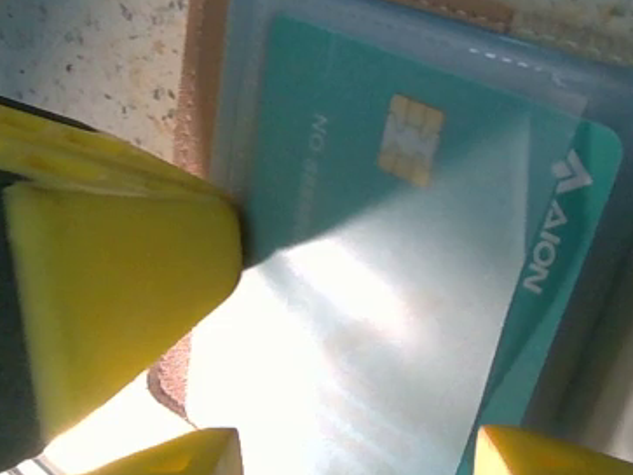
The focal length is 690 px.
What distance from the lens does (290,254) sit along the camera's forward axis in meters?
0.111

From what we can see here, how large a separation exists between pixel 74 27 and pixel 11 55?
2.9cm

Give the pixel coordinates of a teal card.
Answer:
(433, 219)

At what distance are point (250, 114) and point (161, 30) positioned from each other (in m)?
0.038

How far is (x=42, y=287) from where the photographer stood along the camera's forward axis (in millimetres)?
86

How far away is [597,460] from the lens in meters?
0.077

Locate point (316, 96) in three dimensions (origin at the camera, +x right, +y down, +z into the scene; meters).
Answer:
(0.000, -0.021, 0.100)

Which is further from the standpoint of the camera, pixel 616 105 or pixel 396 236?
pixel 396 236

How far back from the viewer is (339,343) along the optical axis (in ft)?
0.356

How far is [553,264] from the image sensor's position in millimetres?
83

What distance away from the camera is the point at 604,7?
8.3 centimetres

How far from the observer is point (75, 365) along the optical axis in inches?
3.58

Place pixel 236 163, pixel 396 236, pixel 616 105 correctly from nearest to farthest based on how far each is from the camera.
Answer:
pixel 616 105 < pixel 396 236 < pixel 236 163

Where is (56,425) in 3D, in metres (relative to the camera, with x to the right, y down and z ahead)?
(-0.034, 0.025, 0.092)

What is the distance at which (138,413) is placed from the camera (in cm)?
18.2

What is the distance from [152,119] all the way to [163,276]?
2.17 inches

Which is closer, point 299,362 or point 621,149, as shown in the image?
point 621,149
